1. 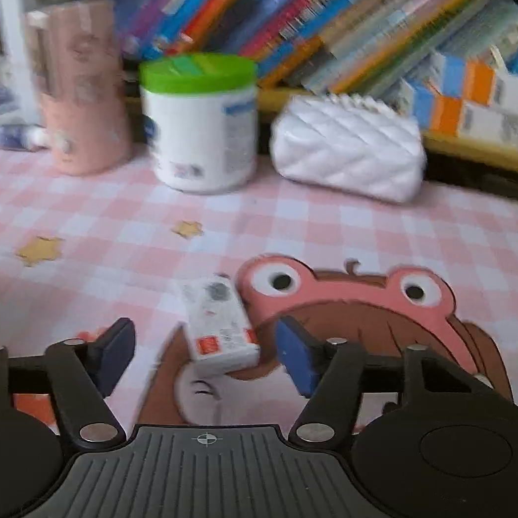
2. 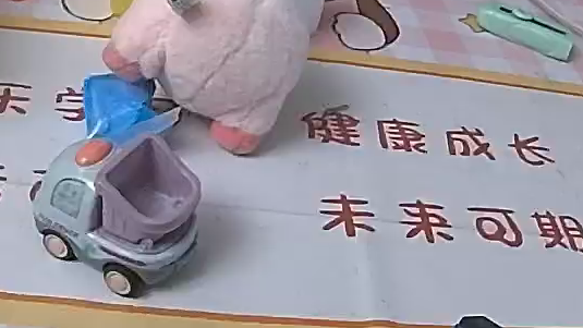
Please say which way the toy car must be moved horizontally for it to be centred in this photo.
Right.

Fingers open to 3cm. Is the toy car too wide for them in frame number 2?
Yes.

